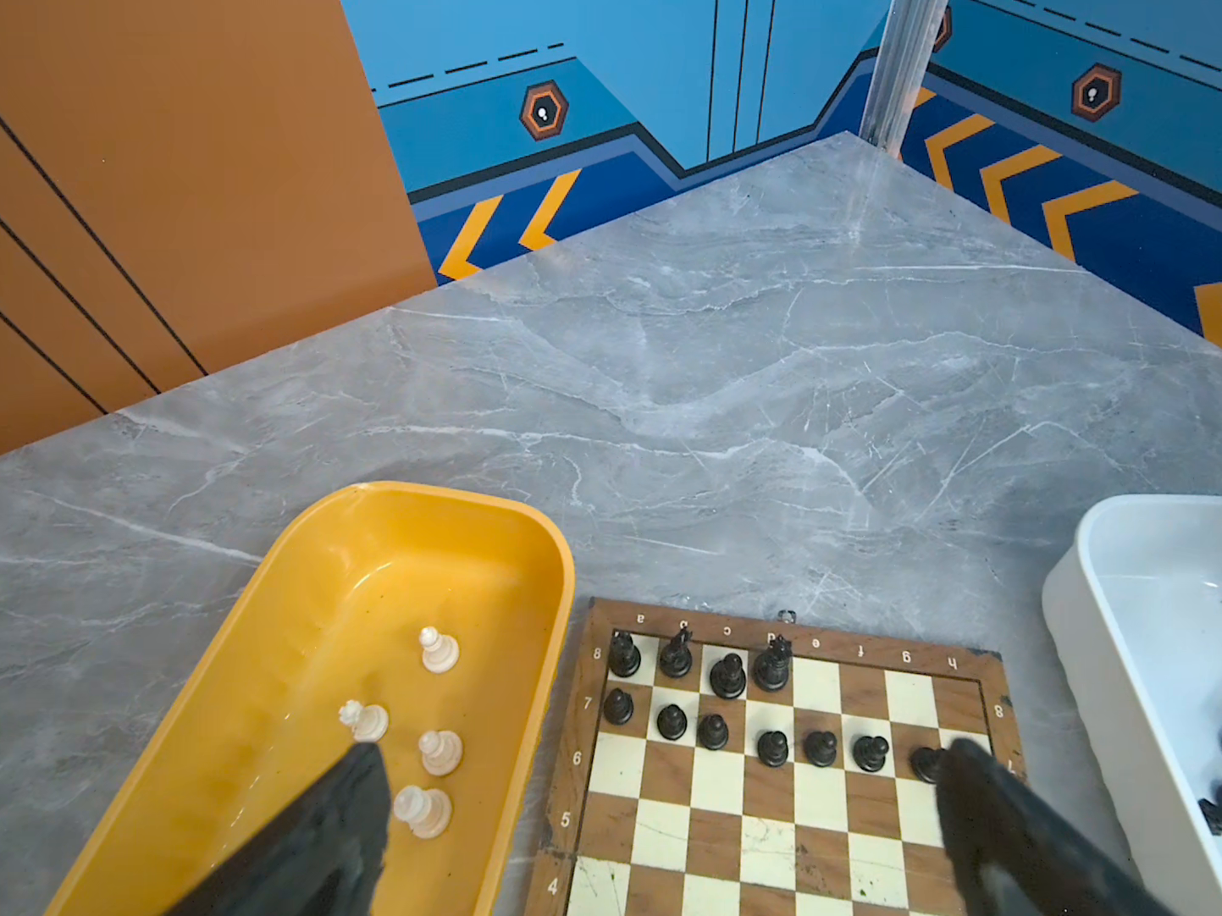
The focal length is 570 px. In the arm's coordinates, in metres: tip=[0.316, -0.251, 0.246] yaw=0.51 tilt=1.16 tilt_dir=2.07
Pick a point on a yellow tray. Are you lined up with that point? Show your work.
Yellow tray: pixel (416, 494)
Where the gripper would land if lowered vertically: (648, 891)
Offset right in the picture ~ -0.133 m
Offset up in the picture ~ 0.170 m
Picture right, in the arm's axes = (cos(yaw), sin(yaw)) = (cos(0.51), sin(0.51)) = (0.873, 0.488)
Picture up, in the arm's axes = (-sin(yaw), cos(yaw)) = (-0.488, 0.873)
Move = offset right * picture right + offset up * picture up = -0.133 * (0.873, 0.488) + 0.170 * (-0.488, 0.873) = (-0.199, 0.084) m
New position = tip + move = (0.316, -0.251) + (-0.199, 0.084) = (0.117, -0.167) m
Length of the move = sqrt((-0.199)**2 + 0.084**2) = 0.216 m
Lined up (within 0.02 m)? 0.216 >= 0.02, so no
